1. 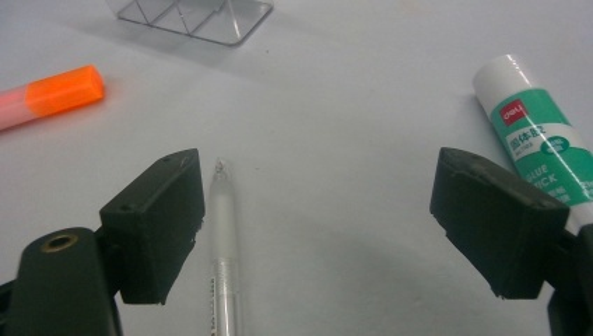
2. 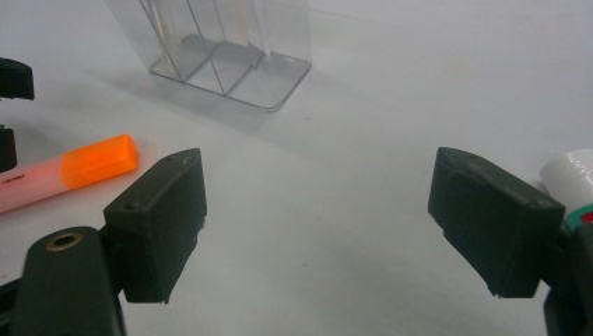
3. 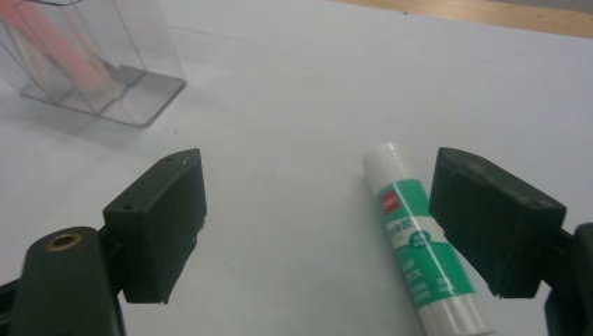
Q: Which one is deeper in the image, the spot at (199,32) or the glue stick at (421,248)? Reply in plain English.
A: That would be the spot at (199,32).
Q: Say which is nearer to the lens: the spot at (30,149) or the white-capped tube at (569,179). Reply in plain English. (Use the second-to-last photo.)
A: The white-capped tube at (569,179) is closer.
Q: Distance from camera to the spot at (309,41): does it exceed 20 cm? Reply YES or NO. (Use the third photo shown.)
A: YES
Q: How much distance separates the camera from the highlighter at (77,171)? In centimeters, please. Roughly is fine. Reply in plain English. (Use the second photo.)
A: It's roughly 18 cm from the lens.
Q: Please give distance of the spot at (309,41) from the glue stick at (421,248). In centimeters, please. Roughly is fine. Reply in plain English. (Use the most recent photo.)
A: Approximately 22 cm.
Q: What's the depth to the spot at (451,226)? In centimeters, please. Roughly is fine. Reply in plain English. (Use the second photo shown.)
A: It's roughly 9 cm from the lens.
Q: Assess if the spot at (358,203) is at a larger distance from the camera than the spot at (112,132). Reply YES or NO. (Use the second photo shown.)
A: NO
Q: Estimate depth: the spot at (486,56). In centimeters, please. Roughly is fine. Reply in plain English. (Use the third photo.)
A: 26 cm, roughly.
